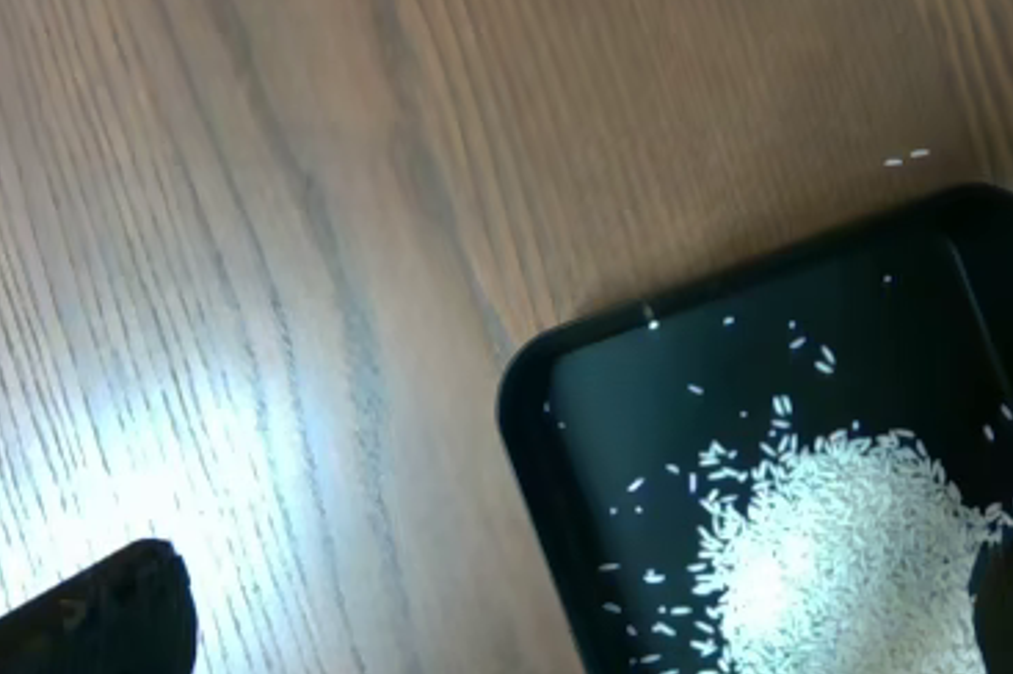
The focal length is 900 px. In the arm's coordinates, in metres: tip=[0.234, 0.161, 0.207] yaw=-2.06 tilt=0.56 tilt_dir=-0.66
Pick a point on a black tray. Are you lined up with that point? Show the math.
Black tray: at (931, 294)
Where the gripper would land: (506, 423)
Gap right in the picture ≈ 0.151 m
Gap up in the picture ≈ 0.046 m
Picture right, in the arm's axes = (cos(yaw), sin(yaw)) = (cos(-2.06), sin(-2.06)) = (-0.470, -0.883)
Picture up, in the arm's axes = (-sin(yaw), cos(yaw)) = (0.883, -0.470)
Move = gap right × picture right + gap up × picture up = 0.151 × (-0.470, -0.883) + 0.046 × (0.883, -0.470) = (-0.030, -0.155) m
Goal = tip + move = (0.234, 0.161) + (-0.030, -0.155) = (0.204, 0.006) m
Distance to move = √((-0.030)² + (-0.155)²) = 0.158 m
Lined up (within 0.02 m)? 0.158 ≥ 0.02, so no
